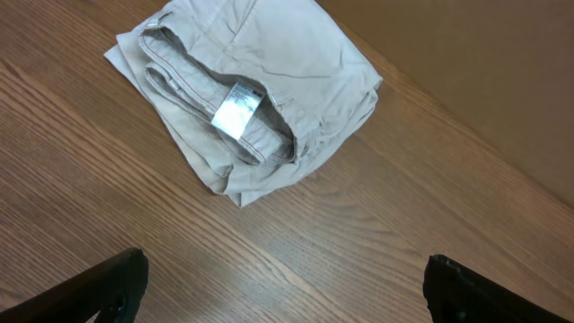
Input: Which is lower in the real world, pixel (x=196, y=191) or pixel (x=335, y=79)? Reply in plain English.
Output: Of pixel (x=196, y=191) and pixel (x=335, y=79), pixel (x=196, y=191) is lower.
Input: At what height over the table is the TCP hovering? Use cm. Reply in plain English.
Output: To bring its tips level with the table, the hand must descend 25.9 cm.
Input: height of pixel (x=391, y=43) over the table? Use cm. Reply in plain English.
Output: Pixel (x=391, y=43) is 3.1 cm above the table.
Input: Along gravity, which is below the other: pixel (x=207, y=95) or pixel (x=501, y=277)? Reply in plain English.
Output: The one that's lower is pixel (x=501, y=277).
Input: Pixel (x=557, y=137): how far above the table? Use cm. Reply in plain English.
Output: Measured up from the table, pixel (x=557, y=137) is at 8.5 cm.
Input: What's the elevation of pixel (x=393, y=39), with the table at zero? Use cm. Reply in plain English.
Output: Relative to the table, the height of pixel (x=393, y=39) is 4.0 cm.
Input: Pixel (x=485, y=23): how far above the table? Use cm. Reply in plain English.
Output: Pixel (x=485, y=23) is 14.3 cm above the table.
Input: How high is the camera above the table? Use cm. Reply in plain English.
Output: The camera is 35.5 cm above the table.
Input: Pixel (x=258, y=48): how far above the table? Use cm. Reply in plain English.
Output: Pixel (x=258, y=48) is 5.6 cm above the table.
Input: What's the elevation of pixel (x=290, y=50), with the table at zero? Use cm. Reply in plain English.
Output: Relative to the table, the height of pixel (x=290, y=50) is 6.0 cm.
